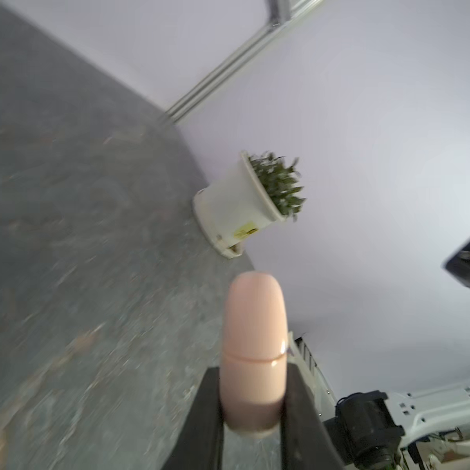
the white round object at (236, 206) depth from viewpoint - 51.9 centimetres
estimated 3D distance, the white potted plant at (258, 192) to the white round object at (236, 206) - 5.3 centimetres
